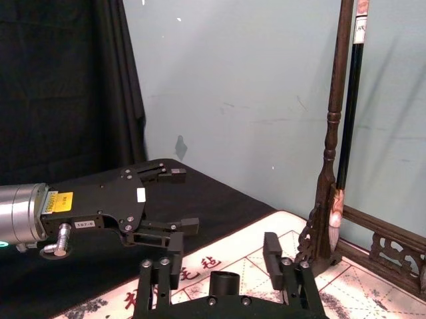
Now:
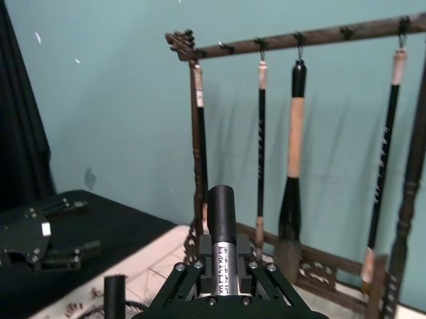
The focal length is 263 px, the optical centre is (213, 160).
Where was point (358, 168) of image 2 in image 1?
out of view
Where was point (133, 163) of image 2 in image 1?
[229, 133]
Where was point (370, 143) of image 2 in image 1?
out of view
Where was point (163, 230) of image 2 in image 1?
[260, 214]
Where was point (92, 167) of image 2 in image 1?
[184, 135]
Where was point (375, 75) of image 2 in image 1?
out of view
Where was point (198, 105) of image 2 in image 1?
[356, 41]
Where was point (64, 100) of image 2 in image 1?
[162, 63]
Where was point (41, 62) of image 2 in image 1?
[144, 25]
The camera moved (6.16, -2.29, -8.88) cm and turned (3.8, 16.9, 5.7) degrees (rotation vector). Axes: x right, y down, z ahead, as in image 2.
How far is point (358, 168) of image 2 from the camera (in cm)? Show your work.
Same point in image 1: out of view, so can't triangulate
Depth by eye ≈ 36.4 cm
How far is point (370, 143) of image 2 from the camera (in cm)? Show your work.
Same point in image 1: out of view, so can't triangulate
Depth by eye ≈ 34.8 cm
